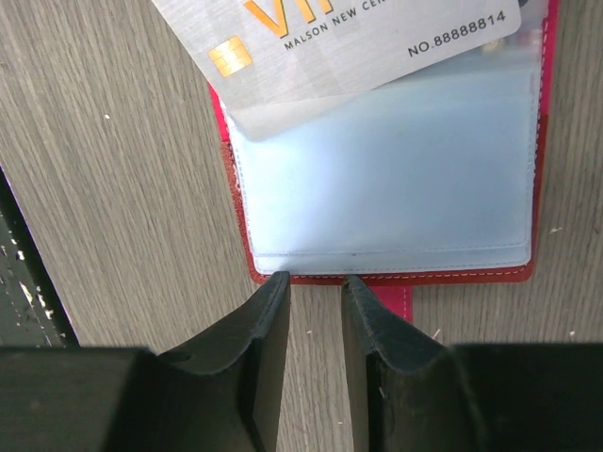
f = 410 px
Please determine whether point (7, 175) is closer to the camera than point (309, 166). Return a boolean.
false

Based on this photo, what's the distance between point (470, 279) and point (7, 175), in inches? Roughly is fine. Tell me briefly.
~7 inches

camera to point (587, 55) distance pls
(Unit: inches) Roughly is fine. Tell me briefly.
The camera is 4 inches from point (587, 55).

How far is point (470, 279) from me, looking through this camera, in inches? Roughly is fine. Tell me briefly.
5 inches.

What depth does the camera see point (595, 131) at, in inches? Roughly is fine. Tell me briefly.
Approximately 5 inches.

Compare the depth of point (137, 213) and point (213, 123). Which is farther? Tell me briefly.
Point (137, 213) is further away.

